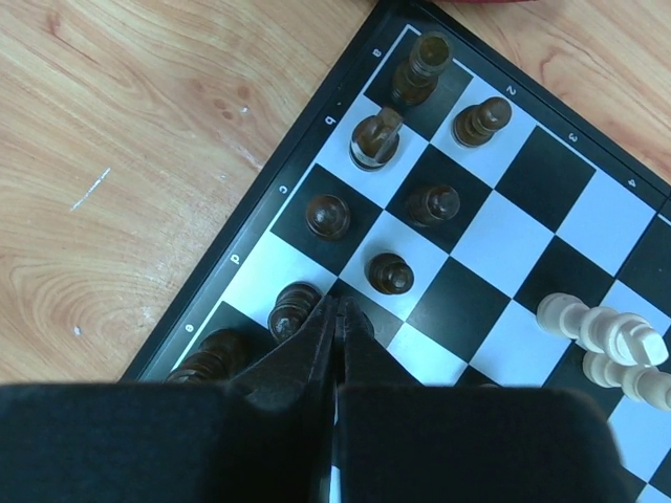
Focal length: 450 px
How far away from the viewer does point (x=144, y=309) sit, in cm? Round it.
The camera is 19 cm from point (x=144, y=309).
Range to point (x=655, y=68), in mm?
Estimated at 192 mm.
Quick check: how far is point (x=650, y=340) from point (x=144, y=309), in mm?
~181 mm
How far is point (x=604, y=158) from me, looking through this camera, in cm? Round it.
Point (x=604, y=158) sits about 18 cm away.
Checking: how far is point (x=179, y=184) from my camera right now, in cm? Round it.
It's roughly 19 cm from the lens.
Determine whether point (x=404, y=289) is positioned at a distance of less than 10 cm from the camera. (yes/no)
no
